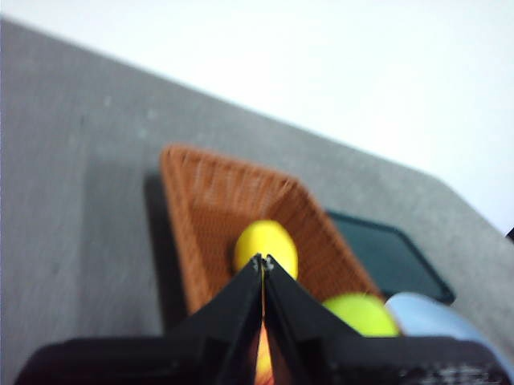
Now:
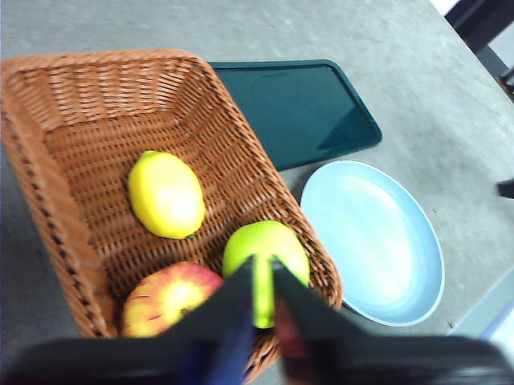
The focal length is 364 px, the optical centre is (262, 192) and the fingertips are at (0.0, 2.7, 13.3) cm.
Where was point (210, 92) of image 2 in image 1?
[304, 206]
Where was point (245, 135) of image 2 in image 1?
[330, 237]
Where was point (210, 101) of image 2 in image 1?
[303, 213]
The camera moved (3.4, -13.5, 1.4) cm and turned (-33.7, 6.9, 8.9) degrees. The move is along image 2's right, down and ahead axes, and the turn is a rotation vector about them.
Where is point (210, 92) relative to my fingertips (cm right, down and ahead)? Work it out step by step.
Same point in image 1: (304, 206)
Lens distortion: small
Without the rotation = (304, 206) rotated by (33.7, -6.9, -8.9) degrees = (245, -34)
Parallax in y = -34 − 92 = -126 px
Pixels from centre = -34 − 192 = -226 px
Depth = (focal length × move down − pixels from centre × move ahead) / parallax = (364 × (-13.5) − (-226) × 1.4) / (-126) = (-4914 − (-316.4)) / (-126) = -4597.6 / (-126) = 36.5 cm
Right of the camera = (x − centre x) × depth / focal length = (210 − 262) × 36.5 / 364 = -5.2 cm
Down from the camera = (y − centre y) × depth / focal length = (92 − 192) × 36.5 / 364 = -10.0 cm
Offset = (right, down, depth) − fingertips = (-5.2, -10.0, 36.5) − (0.0, 2.7, 13.3) = (-5.2, -12.7, 23.2) cm
Would closing now pinch that exact spot? no
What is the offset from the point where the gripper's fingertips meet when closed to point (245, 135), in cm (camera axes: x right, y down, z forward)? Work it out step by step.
Same point in image 1: (330, 237)
Lens distortion: small
Without the rotation = (330, 237) rotated by (33.7, -6.9, -8.9) degrees = (278, 2)
Parallax in y = 2 − 135 = -133 px
Pixels from centre = 2 − 192 = -190 px
Depth = (focal length × move down − pixels from centre × move ahead) / parallax = (364 × (-13.5) − (-190) × 1.4) / (-133) = (-4914 − (-266)) / (-133) = -4648 / (-133) = 34.9 cm
Right of the camera = (x − centre x) × depth / focal length = (245 − 262) × 34.9 / 364 = -1.6 cm
Down from the camera = (y − centre y) × depth / focal length = (135 − 192) × 34.9 / 364 = -5.5 cm
Offset = (right, down, depth) − fingertips = (-1.6, -5.5, 34.9) − (0.0, 2.7, 13.3) = (-1.6, -8.2, 21.6) cm
Would closing now pinch that exact spot? no
